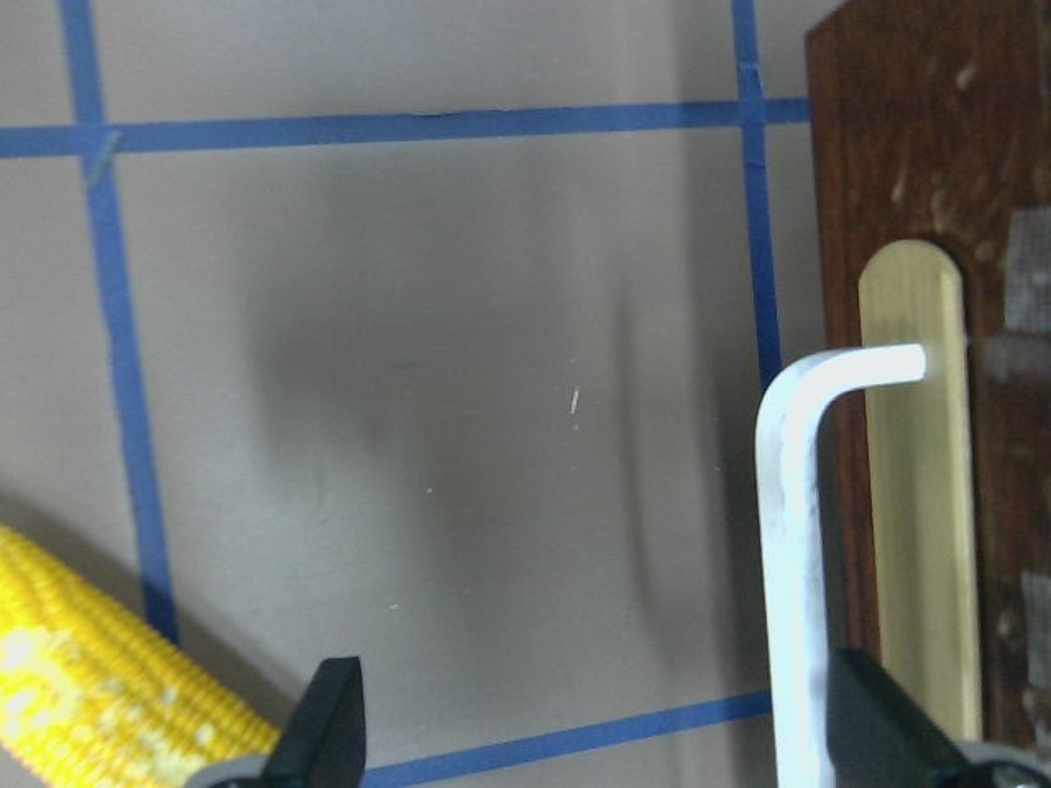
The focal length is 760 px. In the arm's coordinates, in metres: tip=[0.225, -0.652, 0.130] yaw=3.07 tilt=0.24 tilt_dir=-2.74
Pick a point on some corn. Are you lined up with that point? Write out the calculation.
Corn: at (107, 706)
Spot straight below the gripper: (490, 547)
Offset right in the image ≈ -0.122 m
Offset up in the image ≈ -0.032 m
Image right, in the arm's axes = (cos(yaw), sin(yaw)) = (cos(3.07), sin(3.07)) = (-0.997, 0.072)
Image up, in the arm's axes = (-sin(yaw), cos(yaw)) = (-0.072, -0.997)
Move = offset right * image right + offset up * image up = -0.122 * (-0.997, 0.072) + (-0.032) * (-0.072, -0.997) = (0.124, 0.023) m
Target = tip + move = (0.225, -0.652) + (0.124, 0.023) = (0.349, -0.629) m
Length of the move = sqrt(0.124^2 + 0.023^2) = 0.126 m
Lined up (within 0.02 m)? 0.126 >= 0.02, so no
